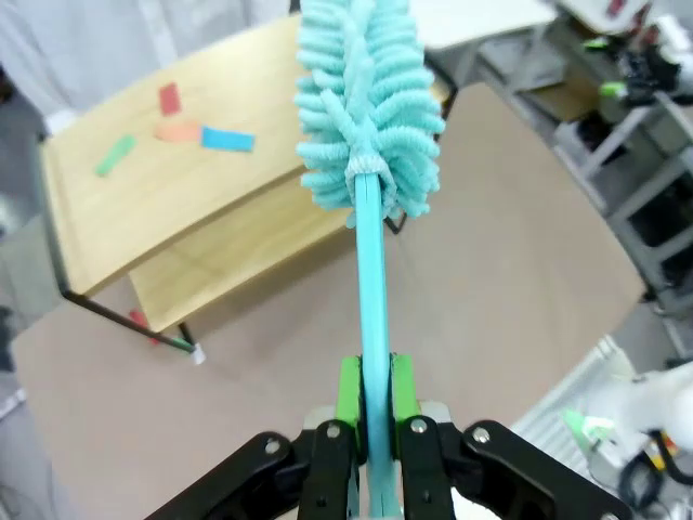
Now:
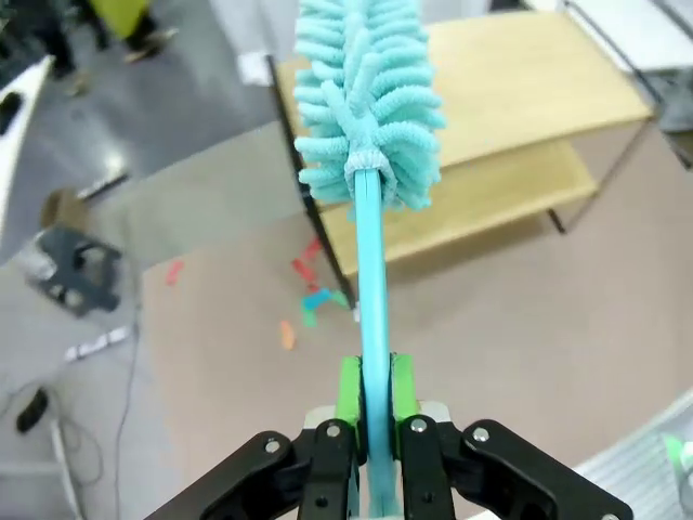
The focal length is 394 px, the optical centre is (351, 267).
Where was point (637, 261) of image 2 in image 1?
[488, 246]
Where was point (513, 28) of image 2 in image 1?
[282, 39]
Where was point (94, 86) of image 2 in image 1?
out of view
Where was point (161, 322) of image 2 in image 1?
[33, 390]
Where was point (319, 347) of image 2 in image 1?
[169, 393]
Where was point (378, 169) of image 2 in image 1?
moved
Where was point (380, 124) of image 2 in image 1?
moved
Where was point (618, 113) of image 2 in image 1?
hidden
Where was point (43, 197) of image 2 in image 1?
out of view
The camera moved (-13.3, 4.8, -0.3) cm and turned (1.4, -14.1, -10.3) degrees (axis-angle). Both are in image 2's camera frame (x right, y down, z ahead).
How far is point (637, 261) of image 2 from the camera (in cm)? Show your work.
Same point in image 1: (488, 246)
Lens distortion: too large to triangulate
Estimated depth ≈ 60.7 cm
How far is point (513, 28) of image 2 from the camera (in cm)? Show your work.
Same point in image 1: (282, 39)
Lens distortion: too large to triangulate
Estimated depth ≈ 38.5 cm
